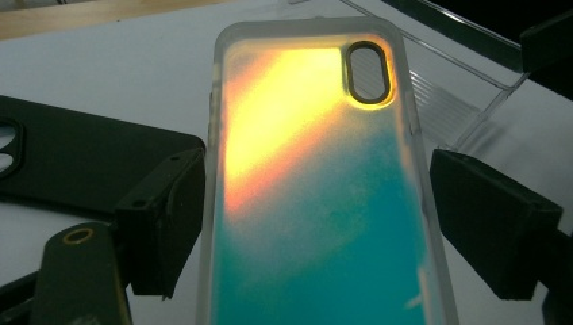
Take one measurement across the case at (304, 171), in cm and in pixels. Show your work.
Actual size ≈ 6.4 cm
Opposite edges: (211, 171), (427, 171)
Apparent size = 427 - 211 = 216 px
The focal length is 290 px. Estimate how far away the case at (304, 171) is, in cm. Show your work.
Distance = focal length × actual size / apparent size = 290 × 6.4 / 216 = 8.6 cm
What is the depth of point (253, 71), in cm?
10.1
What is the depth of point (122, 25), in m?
0.319
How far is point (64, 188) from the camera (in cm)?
17.6
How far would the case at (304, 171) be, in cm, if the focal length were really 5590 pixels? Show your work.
Distance = focal length × actual size / apparent size = 5590 × 6.4 / 216 = 165.6 cm
